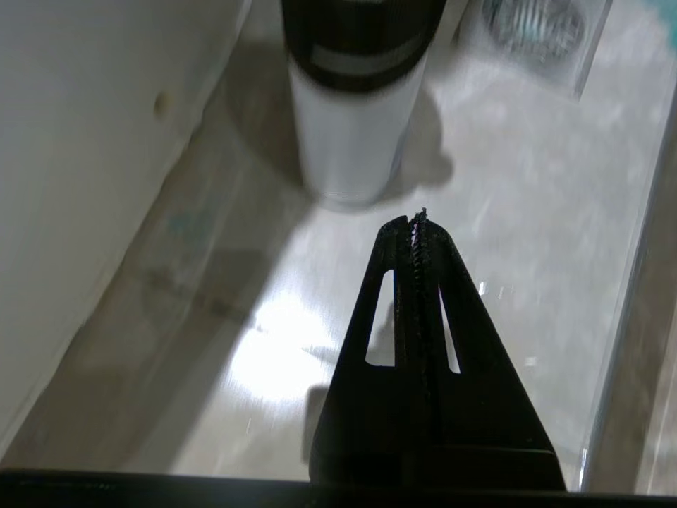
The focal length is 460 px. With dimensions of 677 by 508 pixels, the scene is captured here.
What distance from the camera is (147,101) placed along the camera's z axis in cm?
25.5

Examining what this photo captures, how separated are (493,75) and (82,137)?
0.281 m

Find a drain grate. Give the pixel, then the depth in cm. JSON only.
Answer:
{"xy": [534, 25], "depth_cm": 35.1}

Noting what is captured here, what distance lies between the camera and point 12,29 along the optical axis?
0.521ft

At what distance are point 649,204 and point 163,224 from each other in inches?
13.55

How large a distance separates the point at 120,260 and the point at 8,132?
0.132m

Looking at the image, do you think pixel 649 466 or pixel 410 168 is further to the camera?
pixel 410 168

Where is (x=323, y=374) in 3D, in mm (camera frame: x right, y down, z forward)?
(-10, 77, 290)

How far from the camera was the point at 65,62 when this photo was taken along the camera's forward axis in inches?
7.34

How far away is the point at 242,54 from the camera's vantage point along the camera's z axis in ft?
1.104

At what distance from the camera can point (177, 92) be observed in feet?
0.925

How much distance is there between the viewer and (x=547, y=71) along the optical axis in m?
0.341

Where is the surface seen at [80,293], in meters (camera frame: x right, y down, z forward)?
(-0.149, 0.023, 0.268)

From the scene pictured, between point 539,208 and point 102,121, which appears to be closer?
point 102,121

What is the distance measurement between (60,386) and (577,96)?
0.407 m

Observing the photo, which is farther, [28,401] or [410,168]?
[410,168]

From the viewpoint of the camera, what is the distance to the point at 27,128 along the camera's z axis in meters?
0.182

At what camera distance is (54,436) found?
0.269 m

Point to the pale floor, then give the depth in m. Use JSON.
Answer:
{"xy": [520, 233], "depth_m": 0.309}
